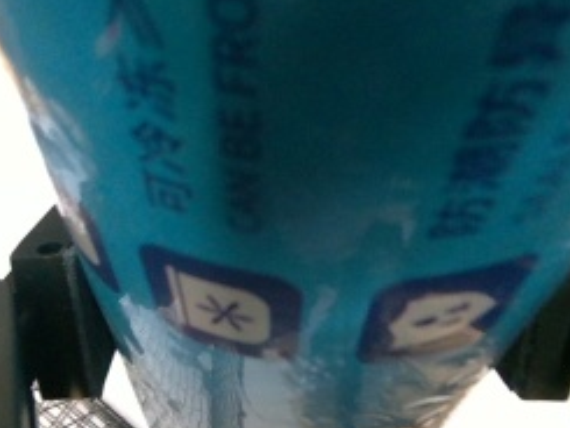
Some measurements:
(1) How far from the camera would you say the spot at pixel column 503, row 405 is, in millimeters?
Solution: Approximately 303 mm
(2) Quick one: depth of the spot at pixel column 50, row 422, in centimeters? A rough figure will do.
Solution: Approximately 29 cm
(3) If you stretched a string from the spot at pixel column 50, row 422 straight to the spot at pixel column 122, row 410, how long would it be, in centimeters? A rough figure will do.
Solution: Approximately 4 cm
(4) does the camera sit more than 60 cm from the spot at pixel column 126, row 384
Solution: No
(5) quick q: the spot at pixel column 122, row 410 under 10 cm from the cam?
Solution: No
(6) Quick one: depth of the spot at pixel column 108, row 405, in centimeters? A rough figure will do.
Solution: Approximately 30 cm
